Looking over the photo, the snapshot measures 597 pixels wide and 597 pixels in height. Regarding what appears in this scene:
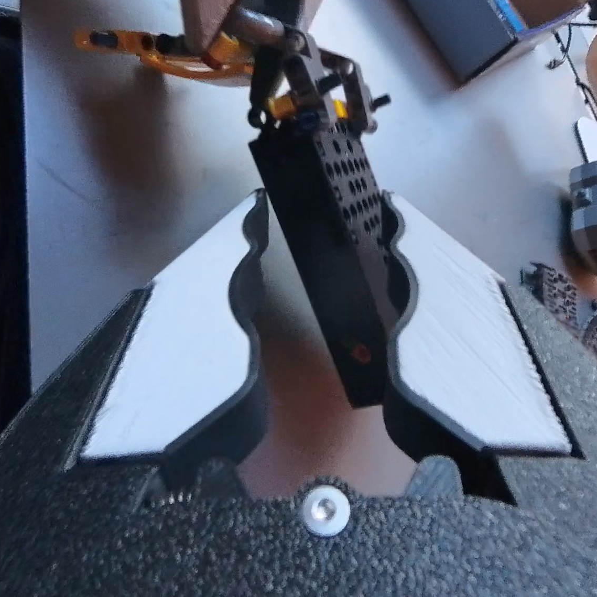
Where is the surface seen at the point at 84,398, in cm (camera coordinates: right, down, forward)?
(-3.5, 1.5, 7.5)

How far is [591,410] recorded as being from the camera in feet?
0.224

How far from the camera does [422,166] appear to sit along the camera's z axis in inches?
11.13

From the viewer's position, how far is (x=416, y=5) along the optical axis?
32.3cm

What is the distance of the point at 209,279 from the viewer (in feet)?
0.320

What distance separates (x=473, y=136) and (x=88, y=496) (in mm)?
357

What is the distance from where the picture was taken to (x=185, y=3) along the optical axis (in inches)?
4.20

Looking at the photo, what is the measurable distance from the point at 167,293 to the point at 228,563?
0.056 metres

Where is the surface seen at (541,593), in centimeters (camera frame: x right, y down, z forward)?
(2.6, 3.1, 4.8)

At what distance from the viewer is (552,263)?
33.4 cm

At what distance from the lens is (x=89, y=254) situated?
0.549 feet

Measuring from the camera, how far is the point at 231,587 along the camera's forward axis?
0.051m

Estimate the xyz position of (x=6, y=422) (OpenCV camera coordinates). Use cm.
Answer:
(-11.7, 4.7, 18.8)

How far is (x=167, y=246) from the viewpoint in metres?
0.182
